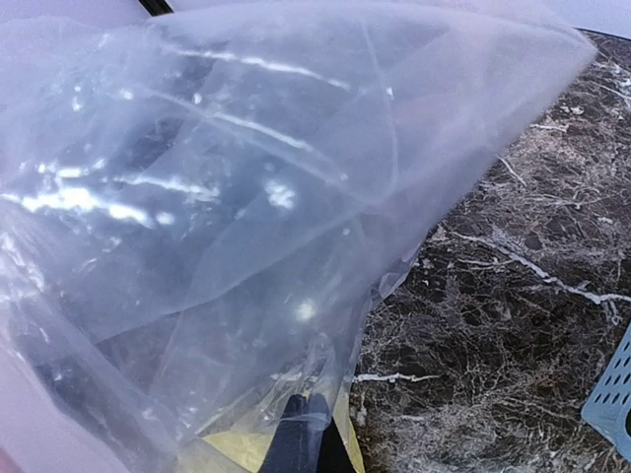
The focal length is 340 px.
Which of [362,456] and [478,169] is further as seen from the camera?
[478,169]

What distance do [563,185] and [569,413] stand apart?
0.650ft

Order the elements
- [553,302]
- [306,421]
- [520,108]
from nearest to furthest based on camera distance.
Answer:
[306,421] < [553,302] < [520,108]

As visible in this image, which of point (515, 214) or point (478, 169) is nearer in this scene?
point (515, 214)

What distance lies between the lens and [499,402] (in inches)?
8.16

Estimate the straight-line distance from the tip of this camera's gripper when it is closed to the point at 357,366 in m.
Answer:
0.181

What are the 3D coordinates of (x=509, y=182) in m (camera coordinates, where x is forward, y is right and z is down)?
(0.270, 0.186, -0.050)

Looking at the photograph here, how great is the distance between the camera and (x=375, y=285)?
282 millimetres

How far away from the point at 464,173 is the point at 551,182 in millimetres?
87

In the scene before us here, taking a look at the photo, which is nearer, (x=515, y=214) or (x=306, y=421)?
(x=306, y=421)

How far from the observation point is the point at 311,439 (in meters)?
0.069

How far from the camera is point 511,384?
20.9 centimetres

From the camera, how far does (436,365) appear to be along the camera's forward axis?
23.9 cm

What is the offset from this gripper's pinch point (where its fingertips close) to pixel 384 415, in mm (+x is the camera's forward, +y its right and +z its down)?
(144, 61, 89)

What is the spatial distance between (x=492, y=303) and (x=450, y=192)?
108 mm

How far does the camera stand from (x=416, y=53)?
0.980 ft

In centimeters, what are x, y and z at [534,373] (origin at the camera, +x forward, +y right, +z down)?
(20.4, 17.6, 10.5)

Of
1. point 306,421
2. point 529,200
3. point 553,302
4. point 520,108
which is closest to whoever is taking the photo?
point 306,421

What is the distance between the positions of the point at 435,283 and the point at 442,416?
109mm

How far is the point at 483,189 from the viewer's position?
0.278 metres

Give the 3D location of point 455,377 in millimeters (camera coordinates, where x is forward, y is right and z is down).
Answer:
(229, 116, 109)

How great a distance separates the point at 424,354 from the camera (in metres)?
0.245

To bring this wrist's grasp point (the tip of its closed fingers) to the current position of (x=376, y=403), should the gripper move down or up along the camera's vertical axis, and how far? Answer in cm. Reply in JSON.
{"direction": "down", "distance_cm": 8.1}

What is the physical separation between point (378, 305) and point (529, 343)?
132 millimetres

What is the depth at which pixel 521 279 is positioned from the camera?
0.777ft

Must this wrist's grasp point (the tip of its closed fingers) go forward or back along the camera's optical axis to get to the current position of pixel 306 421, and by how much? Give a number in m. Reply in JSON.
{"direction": "back", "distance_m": 0.018}

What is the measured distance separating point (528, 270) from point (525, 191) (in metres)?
0.075
